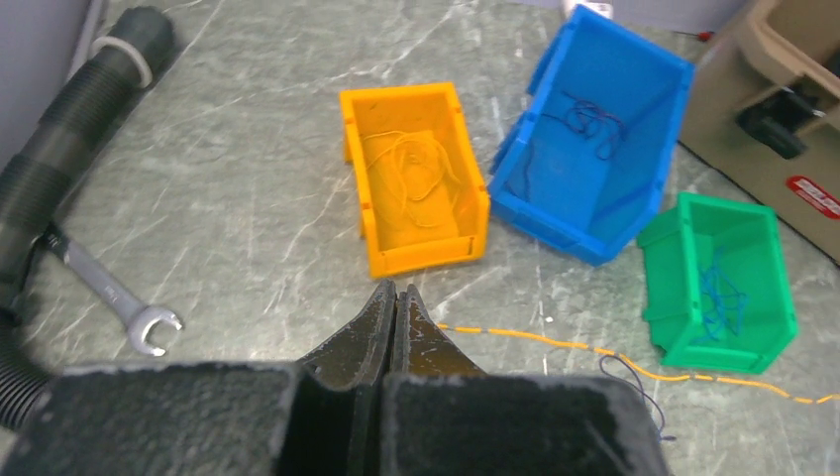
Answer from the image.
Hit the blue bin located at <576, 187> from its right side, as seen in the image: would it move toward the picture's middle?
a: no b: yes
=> b: yes
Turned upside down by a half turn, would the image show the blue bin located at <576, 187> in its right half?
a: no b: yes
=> a: no
